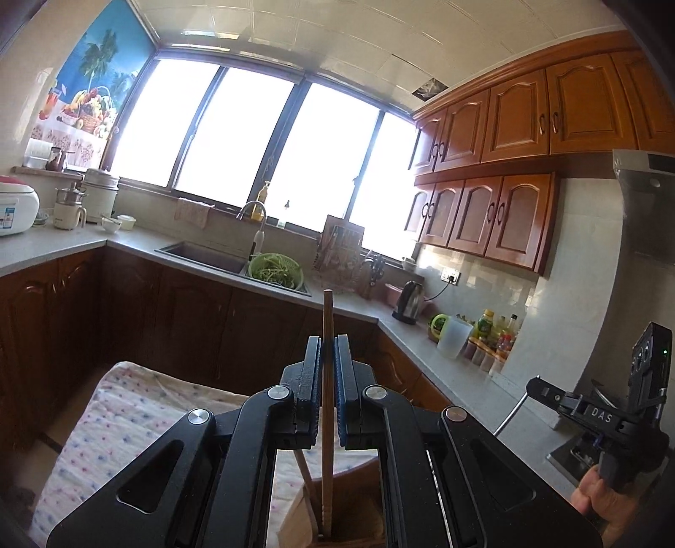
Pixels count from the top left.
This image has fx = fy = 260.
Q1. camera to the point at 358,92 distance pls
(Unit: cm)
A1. about 166.7 centimeters

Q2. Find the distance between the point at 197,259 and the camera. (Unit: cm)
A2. about 132.9 centimeters

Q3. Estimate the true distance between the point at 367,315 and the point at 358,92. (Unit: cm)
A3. about 169.3 centimeters

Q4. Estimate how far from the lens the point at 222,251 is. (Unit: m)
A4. about 1.552 meters

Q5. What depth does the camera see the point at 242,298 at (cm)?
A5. about 112.7 centimeters

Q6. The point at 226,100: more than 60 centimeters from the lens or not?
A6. yep

